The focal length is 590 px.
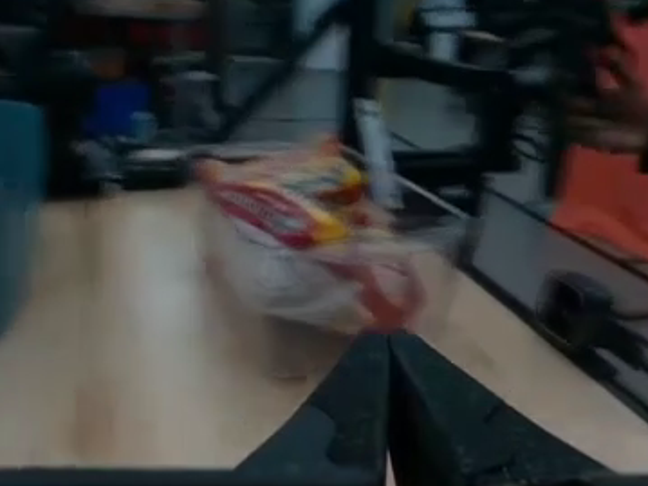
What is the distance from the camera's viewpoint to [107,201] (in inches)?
26.81

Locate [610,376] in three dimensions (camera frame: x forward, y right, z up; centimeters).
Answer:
(40.1, 20.2, -9.4)

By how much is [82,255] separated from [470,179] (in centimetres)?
52.2

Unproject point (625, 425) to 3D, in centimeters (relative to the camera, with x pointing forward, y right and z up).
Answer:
(35.5, 18.9, -11.4)

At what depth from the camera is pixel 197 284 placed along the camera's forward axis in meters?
0.50

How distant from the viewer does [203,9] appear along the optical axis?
2.54 meters

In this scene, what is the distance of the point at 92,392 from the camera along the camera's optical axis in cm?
35.9

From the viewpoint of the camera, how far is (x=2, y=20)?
584 millimetres

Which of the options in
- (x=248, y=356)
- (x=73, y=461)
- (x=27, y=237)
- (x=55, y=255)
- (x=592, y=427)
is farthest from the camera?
(x=55, y=255)

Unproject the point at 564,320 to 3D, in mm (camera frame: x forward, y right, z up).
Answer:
(429, 179, -58)

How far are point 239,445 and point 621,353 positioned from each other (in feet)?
0.88

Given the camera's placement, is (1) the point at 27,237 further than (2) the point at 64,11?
No

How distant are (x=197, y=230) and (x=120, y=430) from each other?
31.2 cm

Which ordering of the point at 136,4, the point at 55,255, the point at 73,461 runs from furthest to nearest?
the point at 136,4 > the point at 55,255 > the point at 73,461

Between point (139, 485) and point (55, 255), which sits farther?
point (55, 255)

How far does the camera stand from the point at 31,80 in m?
0.62

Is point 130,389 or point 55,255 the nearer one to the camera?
point 130,389

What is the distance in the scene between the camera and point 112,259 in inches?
21.31

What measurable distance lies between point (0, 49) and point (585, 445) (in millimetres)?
624

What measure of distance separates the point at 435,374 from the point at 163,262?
0.48 m

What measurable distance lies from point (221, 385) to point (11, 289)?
17.5cm

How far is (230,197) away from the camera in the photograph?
411 millimetres

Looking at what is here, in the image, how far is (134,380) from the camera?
1.223 ft
